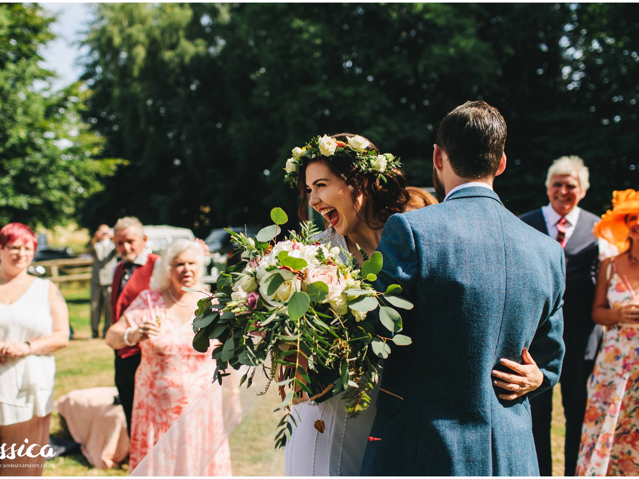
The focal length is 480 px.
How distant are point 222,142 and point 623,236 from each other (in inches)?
771

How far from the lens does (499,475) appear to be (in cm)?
166

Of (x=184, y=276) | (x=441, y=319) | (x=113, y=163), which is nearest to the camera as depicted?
(x=441, y=319)

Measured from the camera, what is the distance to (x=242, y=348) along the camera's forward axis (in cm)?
156

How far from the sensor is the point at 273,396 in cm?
267

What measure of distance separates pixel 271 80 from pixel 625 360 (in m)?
15.5

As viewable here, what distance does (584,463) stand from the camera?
3.65m

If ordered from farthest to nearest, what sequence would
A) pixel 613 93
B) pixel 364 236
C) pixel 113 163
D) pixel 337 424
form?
pixel 113 163 > pixel 613 93 > pixel 364 236 > pixel 337 424

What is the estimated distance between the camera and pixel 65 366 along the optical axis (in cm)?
743

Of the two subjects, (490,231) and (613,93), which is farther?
(613,93)

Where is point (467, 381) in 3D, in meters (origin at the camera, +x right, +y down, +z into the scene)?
(0.49, 0.47, 1.60)

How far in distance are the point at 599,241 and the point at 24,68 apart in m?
17.3

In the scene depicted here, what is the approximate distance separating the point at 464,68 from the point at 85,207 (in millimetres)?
21870

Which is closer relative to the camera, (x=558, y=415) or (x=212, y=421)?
(x=212, y=421)

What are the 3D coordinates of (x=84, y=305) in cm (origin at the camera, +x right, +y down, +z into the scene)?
(-693, 196, 1386)

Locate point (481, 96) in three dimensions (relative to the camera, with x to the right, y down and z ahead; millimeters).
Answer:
(5480, -4865, 16289)

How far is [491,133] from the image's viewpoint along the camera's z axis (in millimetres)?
1670

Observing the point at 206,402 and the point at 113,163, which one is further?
the point at 113,163

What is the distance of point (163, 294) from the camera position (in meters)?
3.56

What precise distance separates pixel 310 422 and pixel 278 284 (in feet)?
3.14

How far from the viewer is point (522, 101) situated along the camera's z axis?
17.2 metres

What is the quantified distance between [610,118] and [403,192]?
15682 mm

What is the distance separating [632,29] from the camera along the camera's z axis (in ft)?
47.2
